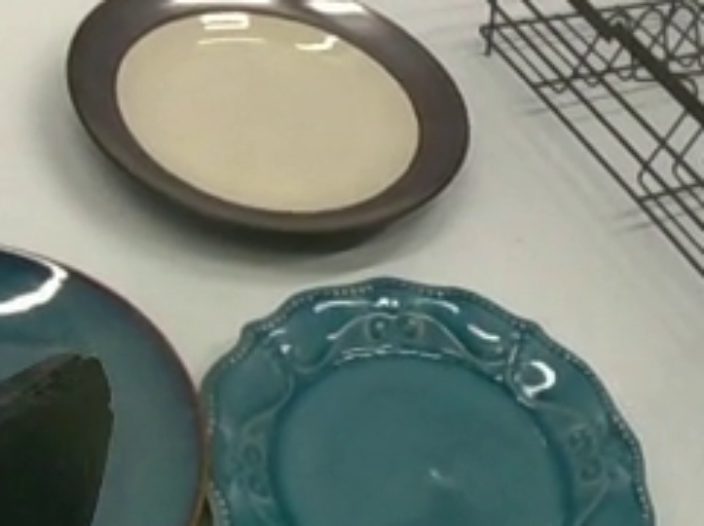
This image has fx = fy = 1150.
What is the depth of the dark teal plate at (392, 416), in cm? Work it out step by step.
Physical size ≈ 19.9 cm
Edge pixels: (206, 405), (645, 488)
Apparent size = sqrt((645 - 206)^2 + (488 - 405)^2) = 447 px
Depth = focal length * physical size / apparent size = 1150 * 19.9 / 447 = 51.2 cm
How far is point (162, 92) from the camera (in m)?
0.624
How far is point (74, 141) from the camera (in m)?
0.594
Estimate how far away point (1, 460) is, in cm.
11.4
